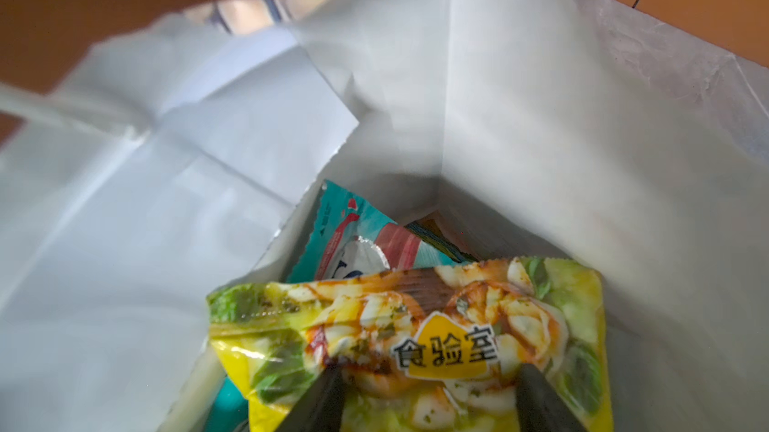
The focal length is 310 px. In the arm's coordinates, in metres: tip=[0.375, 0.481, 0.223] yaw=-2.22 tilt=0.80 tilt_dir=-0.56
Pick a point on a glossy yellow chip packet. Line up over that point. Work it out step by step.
Glossy yellow chip packet: pixel (474, 300)
Where the gripper would land: (425, 380)
Error right in the image ≈ 0.015 m
Error up in the image ≈ 0.021 m
Image right, in the arm's axes = (cos(yaw), sin(yaw)) = (cos(-2.22), sin(-2.22)) = (-0.605, -0.797)
Image up, in the arm's axes = (-sin(yaw), cos(yaw)) = (0.797, -0.605)
Move = error right × image right + error up × image up = 0.015 × (-0.605, -0.797) + 0.021 × (0.797, -0.605) = (0.008, -0.025) m
Target = tip + move = (0.375, 0.481) + (0.008, -0.025) = (0.383, 0.456) m
Length of the move = √(0.008² + (-0.025)²) = 0.026 m
Lined up before the move (within 0.02 m)? 0.026 ≥ 0.02, so no
